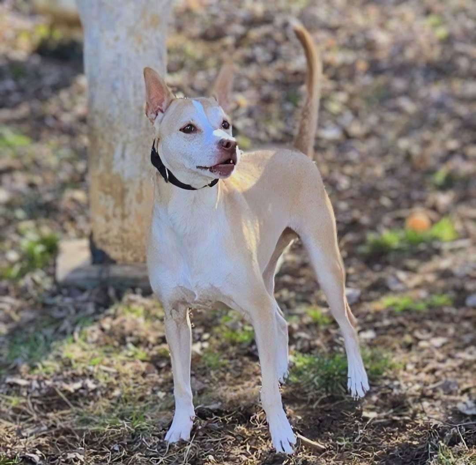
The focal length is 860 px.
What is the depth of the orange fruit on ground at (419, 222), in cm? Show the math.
Opposite edges: (405, 223), (431, 223)
Physical span: about 21.2 cm
Span in pixels = 431 - 405 = 26 px
Depth = focal length * physical span / span in pixels = 860 * 21.2 / 26 = 701.2 cm
